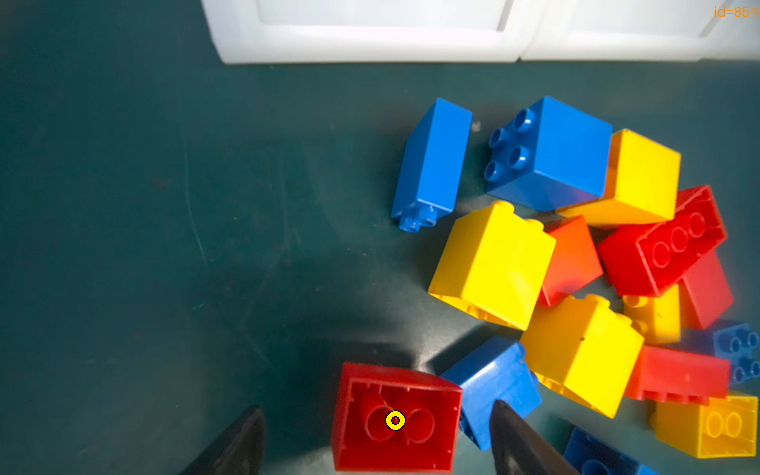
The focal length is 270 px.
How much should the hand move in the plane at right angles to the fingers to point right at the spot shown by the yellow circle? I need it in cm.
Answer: right 1 / down 1
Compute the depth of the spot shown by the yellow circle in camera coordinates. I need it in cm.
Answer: 10
